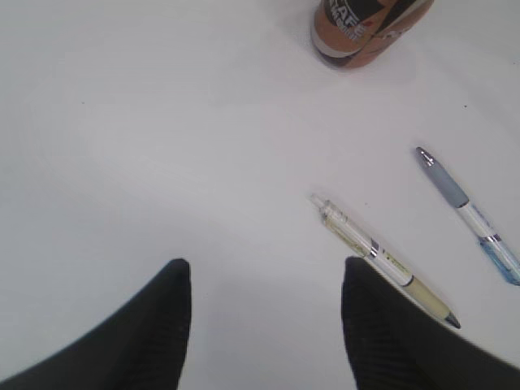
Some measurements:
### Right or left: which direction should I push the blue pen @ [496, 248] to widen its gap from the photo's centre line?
Right

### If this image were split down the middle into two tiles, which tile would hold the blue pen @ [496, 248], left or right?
Right

